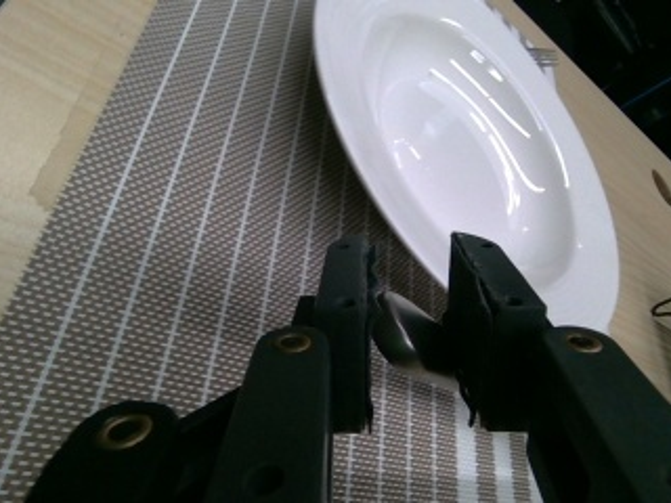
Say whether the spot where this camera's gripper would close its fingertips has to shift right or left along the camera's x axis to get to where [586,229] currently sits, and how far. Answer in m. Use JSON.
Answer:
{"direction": "right", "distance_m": 0.125}

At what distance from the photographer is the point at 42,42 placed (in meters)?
0.143

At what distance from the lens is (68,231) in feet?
0.416

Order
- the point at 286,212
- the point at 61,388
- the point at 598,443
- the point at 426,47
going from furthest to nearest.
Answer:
the point at 426,47
the point at 286,212
the point at 61,388
the point at 598,443

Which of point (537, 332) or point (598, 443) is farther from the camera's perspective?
point (537, 332)

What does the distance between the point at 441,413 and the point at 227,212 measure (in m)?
0.111

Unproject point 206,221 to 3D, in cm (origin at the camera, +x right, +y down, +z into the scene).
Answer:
(-4.1, -1.0, 15.1)

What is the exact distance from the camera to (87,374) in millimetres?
117

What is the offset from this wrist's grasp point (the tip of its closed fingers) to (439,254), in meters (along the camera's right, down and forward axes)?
(0.019, -0.006, 0.052)

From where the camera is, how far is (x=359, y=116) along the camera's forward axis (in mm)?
169

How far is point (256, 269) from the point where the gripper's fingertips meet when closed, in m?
0.062

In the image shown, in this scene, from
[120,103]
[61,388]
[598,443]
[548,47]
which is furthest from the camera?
[548,47]

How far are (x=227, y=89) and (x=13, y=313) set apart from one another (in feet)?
0.346

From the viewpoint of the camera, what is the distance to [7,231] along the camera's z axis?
119 mm

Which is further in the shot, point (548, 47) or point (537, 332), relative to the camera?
point (548, 47)

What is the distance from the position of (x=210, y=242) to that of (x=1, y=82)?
69 mm

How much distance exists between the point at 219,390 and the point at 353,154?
83mm

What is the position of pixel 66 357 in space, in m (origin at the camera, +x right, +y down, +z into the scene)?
(-0.065, 0.026, 0.116)

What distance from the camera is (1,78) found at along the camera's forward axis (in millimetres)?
132

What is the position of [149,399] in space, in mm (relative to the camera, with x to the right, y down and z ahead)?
(-48, 38, 122)

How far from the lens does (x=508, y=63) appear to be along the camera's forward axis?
0.270 metres

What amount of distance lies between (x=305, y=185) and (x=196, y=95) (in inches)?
1.98

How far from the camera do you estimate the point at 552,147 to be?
271 mm

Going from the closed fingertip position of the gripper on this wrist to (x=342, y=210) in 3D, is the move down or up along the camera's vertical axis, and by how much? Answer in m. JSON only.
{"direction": "up", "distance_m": 0.024}

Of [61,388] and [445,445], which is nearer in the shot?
[61,388]

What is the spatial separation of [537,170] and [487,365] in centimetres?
22.5

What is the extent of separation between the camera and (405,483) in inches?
6.14
